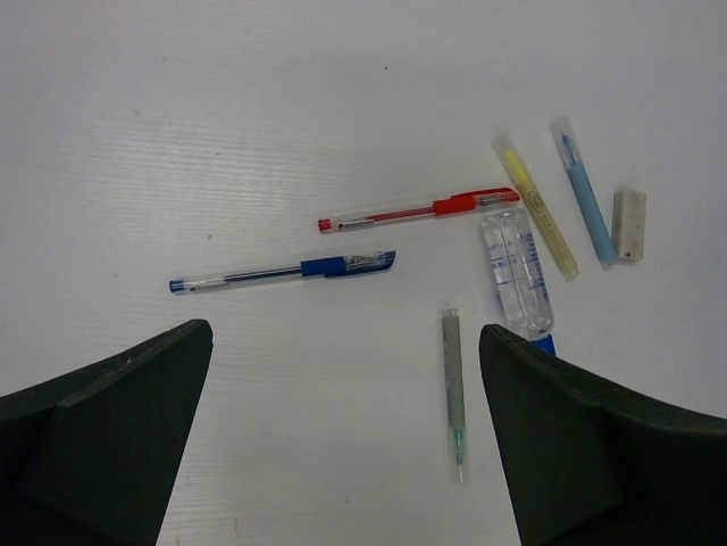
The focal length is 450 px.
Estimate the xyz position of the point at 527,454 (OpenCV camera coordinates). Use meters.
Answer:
(0.041, 0.042, 0.107)

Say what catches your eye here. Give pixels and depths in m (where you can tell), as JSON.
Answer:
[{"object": "red pen", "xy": [415, 211], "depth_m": 0.313}, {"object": "light blue pen", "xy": [583, 193], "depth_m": 0.337}, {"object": "beige eraser", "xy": [628, 224], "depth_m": 0.337}, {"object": "grey pen", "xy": [453, 393], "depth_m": 0.307}, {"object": "clear blue-capped tube", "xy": [517, 273]}, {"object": "yellow pen", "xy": [534, 207], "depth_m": 0.329}]

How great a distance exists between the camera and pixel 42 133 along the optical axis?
0.920 feet

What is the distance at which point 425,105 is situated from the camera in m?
0.327

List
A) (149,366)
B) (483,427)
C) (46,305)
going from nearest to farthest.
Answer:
1. (149,366)
2. (46,305)
3. (483,427)

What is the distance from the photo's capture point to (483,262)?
1.064 feet

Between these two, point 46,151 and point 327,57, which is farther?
point 327,57

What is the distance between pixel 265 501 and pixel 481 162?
279 mm

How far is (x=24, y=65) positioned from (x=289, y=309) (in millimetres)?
231

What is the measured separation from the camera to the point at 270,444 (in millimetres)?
287

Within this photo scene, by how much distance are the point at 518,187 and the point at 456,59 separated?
108 millimetres

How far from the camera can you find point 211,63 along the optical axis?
0.993 feet

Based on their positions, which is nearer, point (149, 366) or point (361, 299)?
point (149, 366)

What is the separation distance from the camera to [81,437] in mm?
82

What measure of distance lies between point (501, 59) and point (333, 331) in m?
0.245

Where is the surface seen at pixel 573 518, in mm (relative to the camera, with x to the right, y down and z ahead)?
(41, 46, 85)

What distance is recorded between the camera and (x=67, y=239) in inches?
10.91

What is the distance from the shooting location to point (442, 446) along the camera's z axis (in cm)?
30.6
